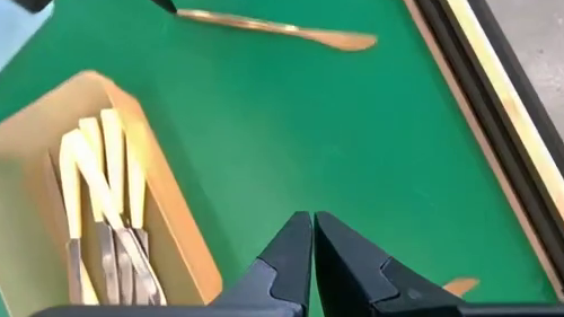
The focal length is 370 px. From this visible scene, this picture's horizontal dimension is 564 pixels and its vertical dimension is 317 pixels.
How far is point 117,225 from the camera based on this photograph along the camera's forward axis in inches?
15.03

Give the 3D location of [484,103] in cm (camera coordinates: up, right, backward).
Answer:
(5.0, 18.2, -32.7)

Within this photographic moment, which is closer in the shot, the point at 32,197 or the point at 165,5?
the point at 165,5

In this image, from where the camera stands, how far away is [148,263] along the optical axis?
1.256 feet

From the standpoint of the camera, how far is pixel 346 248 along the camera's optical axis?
8.0 centimetres

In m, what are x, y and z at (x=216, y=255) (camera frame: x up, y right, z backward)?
(-0.100, -0.068, -0.377)

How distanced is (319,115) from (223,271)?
0.186 metres

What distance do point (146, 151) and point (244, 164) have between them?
96 millimetres

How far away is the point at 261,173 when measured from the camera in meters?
0.372

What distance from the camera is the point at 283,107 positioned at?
0.371 meters

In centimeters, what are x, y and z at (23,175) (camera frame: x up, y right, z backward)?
(-2.0, -29.7, -42.0)

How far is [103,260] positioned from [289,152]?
232mm

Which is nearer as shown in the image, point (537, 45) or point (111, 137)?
point (111, 137)

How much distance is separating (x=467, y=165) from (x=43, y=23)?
0.480 metres

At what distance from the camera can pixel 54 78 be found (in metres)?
0.418

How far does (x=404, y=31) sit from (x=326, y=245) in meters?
0.319

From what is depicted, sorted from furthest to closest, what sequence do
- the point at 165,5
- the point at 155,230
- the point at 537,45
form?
the point at 537,45 > the point at 155,230 > the point at 165,5

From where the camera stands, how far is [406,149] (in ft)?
1.142

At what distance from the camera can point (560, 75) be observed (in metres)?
1.066

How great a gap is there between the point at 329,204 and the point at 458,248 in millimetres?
126

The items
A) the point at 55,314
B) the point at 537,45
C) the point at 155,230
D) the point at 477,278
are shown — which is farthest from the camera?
the point at 537,45

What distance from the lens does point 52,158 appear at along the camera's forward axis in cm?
41.4

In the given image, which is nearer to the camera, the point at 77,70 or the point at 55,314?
the point at 55,314
